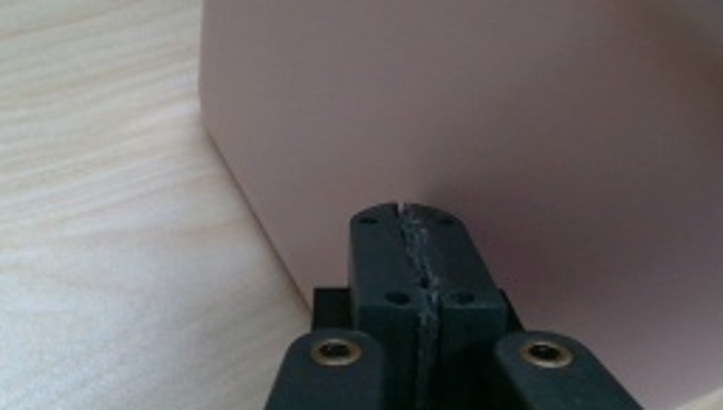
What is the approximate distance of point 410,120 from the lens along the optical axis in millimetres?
99

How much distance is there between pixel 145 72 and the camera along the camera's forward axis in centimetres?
20.6

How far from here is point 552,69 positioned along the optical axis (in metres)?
0.077

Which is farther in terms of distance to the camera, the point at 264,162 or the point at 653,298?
the point at 264,162

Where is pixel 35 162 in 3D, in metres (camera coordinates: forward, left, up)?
(0.174, 0.093, 0.012)

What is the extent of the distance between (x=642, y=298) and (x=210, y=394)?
10.5 cm

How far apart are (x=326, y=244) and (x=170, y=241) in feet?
0.153

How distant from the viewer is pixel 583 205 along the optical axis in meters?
0.082

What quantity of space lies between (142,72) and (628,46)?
174 millimetres

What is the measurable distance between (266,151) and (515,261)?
0.291 feet

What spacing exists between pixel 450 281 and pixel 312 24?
0.189ft

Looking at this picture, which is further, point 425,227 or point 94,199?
point 94,199

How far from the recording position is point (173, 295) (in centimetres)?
16.0

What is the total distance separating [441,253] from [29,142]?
0.465 ft

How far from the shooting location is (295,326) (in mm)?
164

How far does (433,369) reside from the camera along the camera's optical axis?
0.081 meters

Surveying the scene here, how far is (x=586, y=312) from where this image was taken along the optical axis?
0.089 m

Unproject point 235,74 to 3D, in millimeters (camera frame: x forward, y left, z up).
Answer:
(165, 34, 35)

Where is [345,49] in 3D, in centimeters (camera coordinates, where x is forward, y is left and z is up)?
(10.7, 0.3, 2.7)

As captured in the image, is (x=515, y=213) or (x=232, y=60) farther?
(x=232, y=60)

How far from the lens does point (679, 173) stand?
0.071 m

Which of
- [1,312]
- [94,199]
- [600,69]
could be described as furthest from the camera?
[94,199]

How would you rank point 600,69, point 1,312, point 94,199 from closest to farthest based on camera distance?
point 600,69, point 1,312, point 94,199
